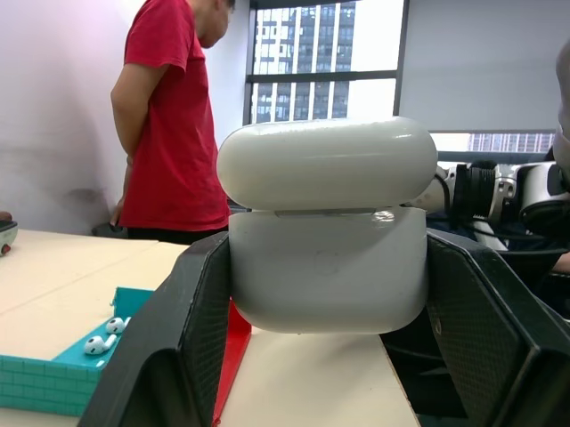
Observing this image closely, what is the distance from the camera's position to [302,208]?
0.09 metres

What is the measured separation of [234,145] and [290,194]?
0.057 ft

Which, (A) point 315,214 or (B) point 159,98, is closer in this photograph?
(A) point 315,214

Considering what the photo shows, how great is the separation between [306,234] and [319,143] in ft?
0.07

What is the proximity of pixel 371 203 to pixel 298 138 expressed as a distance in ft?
0.07

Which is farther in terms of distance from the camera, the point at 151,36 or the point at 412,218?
the point at 151,36

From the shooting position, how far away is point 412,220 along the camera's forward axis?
0.09 metres

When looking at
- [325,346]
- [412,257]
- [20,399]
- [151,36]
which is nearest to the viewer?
[412,257]

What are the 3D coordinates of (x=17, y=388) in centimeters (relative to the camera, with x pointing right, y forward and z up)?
(-18.2, 23.9, -11.8)

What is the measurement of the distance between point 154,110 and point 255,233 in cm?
93.6

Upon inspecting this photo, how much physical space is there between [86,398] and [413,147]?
261mm

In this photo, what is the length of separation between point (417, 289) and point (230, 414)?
219 mm

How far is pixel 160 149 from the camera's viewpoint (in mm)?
922

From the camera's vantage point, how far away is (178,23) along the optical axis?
866 millimetres

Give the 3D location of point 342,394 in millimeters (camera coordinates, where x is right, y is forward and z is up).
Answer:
(49, 284, -146)

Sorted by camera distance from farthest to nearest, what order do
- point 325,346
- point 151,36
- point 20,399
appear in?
point 151,36 > point 325,346 > point 20,399

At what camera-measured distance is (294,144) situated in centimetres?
7.9

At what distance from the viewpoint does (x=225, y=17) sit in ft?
3.46

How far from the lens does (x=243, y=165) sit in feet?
0.26

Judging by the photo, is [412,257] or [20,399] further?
[20,399]

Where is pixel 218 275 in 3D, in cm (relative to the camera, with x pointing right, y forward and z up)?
(-1.5, 8.3, -1.4)

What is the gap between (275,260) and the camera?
88 mm

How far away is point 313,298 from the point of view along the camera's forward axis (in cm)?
8.6
